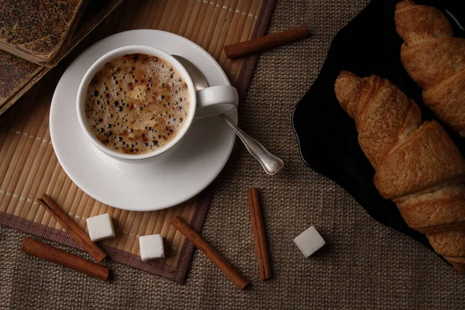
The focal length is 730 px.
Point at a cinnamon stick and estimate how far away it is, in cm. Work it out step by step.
Pixel: (259, 234)
Edges: (252, 187), (266, 279)
Size in pixels = sqrt((266 - 252)**2 + (279 - 187)**2) = 93 px
Physical size ~ 7.6 cm
Distance = focal length * physical size / size in pixels = 730 * 7.6 / 93 = 59.7 cm
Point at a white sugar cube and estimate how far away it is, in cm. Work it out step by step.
Pixel: (309, 242)
Edges: (298, 247), (320, 235)
Size in pixels = sqrt((320 - 298)**2 + (247 - 235)**2) = 25 px
Physical size ~ 2.0 cm
Distance = focal length * physical size / size in pixels = 730 * 2.0 / 25 = 58.4 cm
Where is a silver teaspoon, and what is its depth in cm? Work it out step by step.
Pixel: (244, 137)
Edges: (176, 55), (277, 171)
Size in pixels = sqrt((277 - 176)**2 + (171 - 55)**2) = 154 px
Physical size ~ 12.3 cm
Distance = focal length * physical size / size in pixels = 730 * 12.3 / 154 = 58.3 cm
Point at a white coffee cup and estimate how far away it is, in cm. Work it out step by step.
Pixel: (197, 101)
Edges: (76, 99), (237, 99)
Size in pixels = 237 - 76 = 161 px
Physical size ~ 11.9 cm
Distance = focal length * physical size / size in pixels = 730 * 11.9 / 161 = 54.0 cm
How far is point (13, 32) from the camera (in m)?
0.571
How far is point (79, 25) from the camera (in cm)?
58.8
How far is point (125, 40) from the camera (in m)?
0.584
